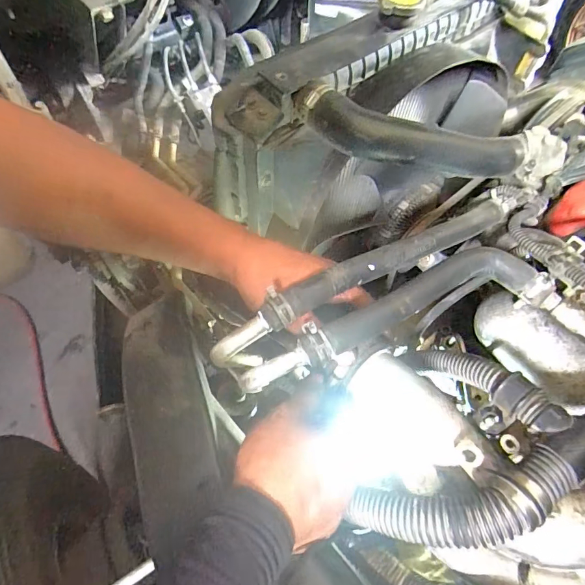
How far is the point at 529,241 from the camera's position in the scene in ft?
1.29

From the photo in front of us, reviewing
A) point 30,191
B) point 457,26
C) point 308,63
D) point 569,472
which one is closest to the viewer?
point 569,472

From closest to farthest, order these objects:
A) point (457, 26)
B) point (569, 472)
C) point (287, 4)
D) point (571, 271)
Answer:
point (569, 472) < point (571, 271) < point (457, 26) < point (287, 4)

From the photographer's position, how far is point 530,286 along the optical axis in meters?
0.35

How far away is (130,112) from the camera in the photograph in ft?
3.31

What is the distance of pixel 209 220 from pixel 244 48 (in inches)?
34.07

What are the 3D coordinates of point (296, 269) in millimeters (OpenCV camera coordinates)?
(3, -21, 375)

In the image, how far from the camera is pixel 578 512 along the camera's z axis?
0.30 meters

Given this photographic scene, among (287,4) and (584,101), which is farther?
(287,4)

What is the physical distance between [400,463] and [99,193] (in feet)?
1.05

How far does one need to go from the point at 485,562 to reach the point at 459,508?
0.285ft

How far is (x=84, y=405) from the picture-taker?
50.82 inches

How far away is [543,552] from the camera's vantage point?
0.990 ft

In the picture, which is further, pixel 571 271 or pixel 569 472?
pixel 571 271

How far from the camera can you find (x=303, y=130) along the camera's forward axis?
0.50 meters

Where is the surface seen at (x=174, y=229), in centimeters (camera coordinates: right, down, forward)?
(-10.0, -5.4, 35.3)

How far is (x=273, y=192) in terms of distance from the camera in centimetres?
55.1

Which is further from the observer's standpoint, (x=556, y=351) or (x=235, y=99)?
(x=235, y=99)

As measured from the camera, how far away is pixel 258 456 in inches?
11.06

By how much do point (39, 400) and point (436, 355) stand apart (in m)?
1.32

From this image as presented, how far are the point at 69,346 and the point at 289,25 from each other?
1.19 metres

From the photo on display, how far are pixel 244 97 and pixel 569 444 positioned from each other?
0.46 metres

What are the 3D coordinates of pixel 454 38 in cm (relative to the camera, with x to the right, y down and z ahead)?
(23.7, -37.2, 60.9)
